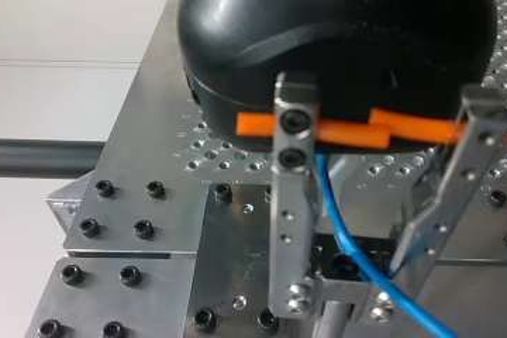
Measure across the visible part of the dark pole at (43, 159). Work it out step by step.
Physical size: about 2.7 cm
Edges: (43, 176), (44, 141)
Size in pixels = sqrt((44 - 43)^2 + (176 - 141)^2) = 35 px
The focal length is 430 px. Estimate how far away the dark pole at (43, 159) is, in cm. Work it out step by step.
Depth = focal length * physical size / size in pixels = 430 * 2.7 / 35 = 33.2 cm
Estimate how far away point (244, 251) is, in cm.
23.5
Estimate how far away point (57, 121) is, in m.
1.376
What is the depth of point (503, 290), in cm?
22.8
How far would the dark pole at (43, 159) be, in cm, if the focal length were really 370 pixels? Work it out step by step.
Depth = focal length * physical size / size in pixels = 370 * 2.7 / 35 = 28.5 cm
